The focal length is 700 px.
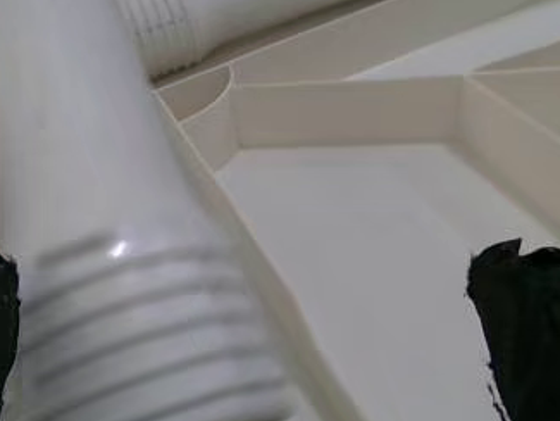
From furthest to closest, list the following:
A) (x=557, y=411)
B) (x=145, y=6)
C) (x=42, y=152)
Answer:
1. (x=145, y=6)
2. (x=42, y=152)
3. (x=557, y=411)

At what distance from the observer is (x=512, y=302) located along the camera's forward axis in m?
0.096

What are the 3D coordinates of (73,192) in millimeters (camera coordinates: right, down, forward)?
(-35, -3, 114)

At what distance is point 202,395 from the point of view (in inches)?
3.61

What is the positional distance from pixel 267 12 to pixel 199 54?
0.115ft

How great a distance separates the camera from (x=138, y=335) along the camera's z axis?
9.5 centimetres

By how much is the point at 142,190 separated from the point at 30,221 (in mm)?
20

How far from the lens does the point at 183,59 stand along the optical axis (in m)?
0.294

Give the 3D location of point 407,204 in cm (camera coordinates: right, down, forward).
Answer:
(4.7, -0.2, 27.0)

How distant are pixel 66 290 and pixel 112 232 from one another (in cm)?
1.2

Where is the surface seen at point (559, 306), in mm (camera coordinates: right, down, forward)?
(32, 11, 86)

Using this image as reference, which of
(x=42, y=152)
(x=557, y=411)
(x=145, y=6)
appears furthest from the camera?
(x=145, y=6)

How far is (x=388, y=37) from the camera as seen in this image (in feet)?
1.040

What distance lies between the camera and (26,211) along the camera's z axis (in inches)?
4.55

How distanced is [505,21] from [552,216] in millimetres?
123

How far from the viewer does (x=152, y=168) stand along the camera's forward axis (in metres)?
0.121

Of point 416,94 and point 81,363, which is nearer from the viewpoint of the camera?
point 81,363

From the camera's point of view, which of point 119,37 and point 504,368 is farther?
point 119,37

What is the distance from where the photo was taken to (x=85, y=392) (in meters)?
0.093

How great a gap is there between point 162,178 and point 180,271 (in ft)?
0.076

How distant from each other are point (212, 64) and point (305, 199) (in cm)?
7.4

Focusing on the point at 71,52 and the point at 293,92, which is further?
the point at 293,92

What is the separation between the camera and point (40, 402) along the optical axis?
0.096 m
